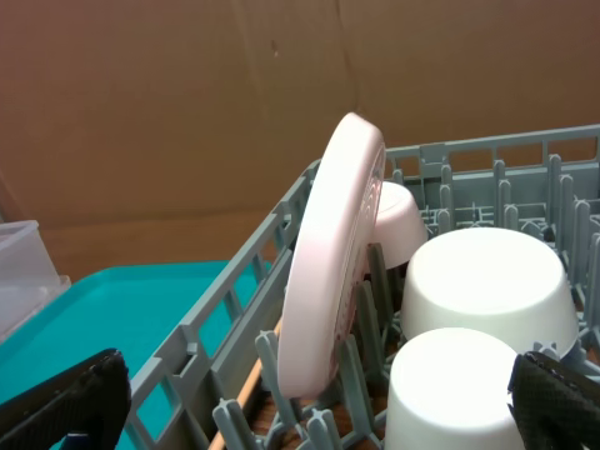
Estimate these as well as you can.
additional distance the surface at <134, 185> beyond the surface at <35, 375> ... 0.343 meters
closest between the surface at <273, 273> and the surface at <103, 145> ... The surface at <273, 273>
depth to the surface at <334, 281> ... 0.183 meters
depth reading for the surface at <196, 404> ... 0.270 meters
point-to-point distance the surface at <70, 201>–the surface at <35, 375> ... 0.504 meters
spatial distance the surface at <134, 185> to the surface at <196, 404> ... 0.588 meters
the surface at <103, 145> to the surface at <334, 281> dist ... 0.700 meters
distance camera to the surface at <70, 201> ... 0.847 meters
